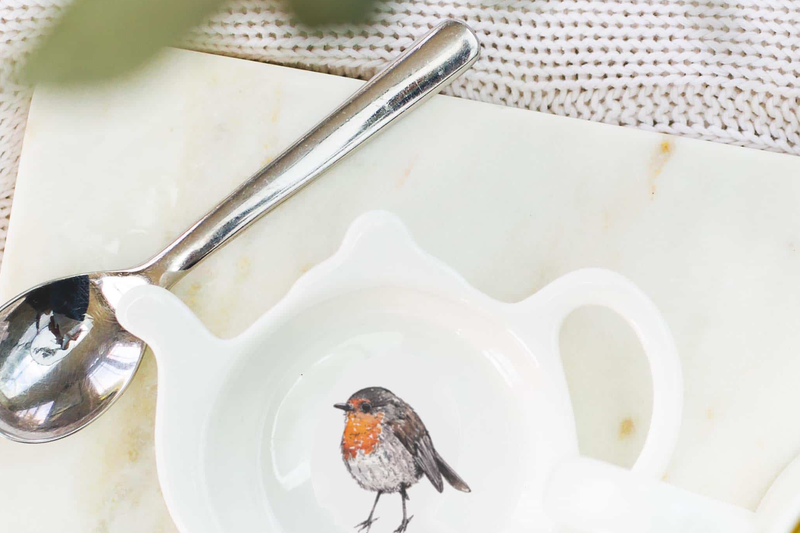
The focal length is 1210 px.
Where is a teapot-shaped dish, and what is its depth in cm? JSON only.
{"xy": [381, 440], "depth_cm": 25.1}
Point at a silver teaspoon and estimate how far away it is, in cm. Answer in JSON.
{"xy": [79, 320], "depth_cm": 25.1}
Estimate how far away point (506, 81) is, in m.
0.257
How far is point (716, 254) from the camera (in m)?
0.257
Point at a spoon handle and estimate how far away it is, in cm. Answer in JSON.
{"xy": [325, 143], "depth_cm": 24.9}
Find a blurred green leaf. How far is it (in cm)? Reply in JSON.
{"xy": [136, 13], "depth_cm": 25.6}
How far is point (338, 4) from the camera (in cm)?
25.6
